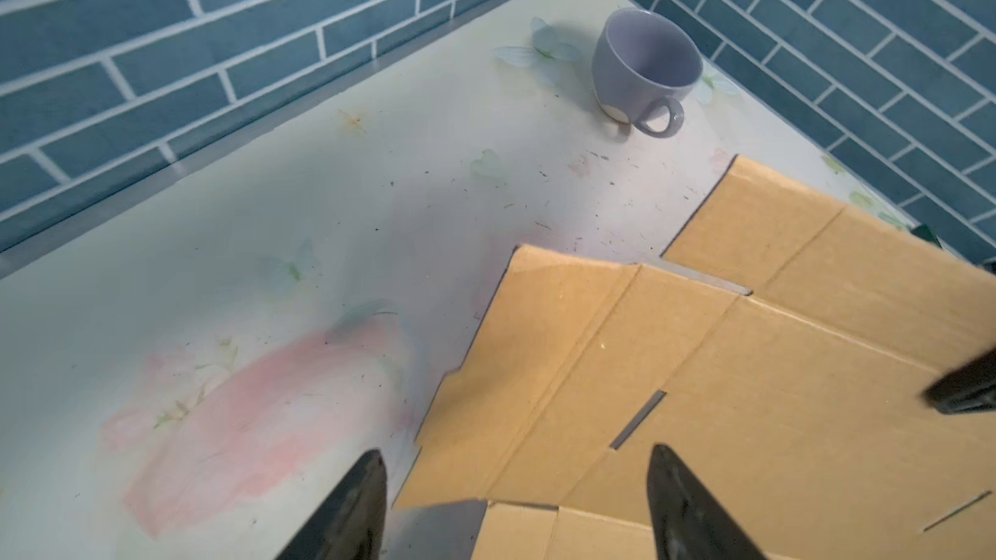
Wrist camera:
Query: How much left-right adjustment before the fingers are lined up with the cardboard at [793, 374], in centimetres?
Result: Right 11cm
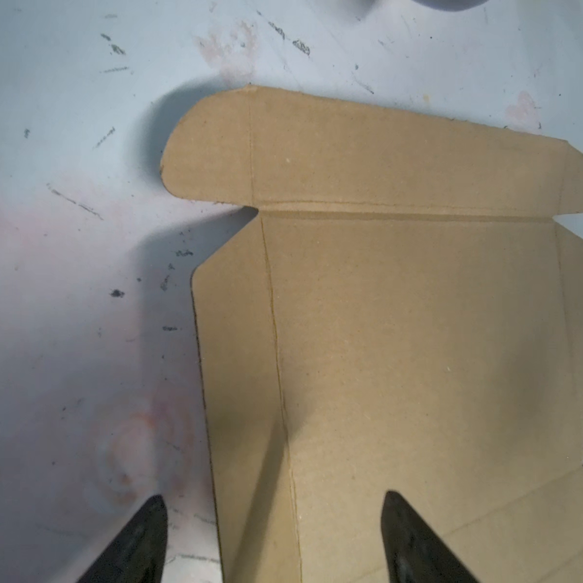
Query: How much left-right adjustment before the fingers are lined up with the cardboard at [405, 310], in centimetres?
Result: Right 6cm
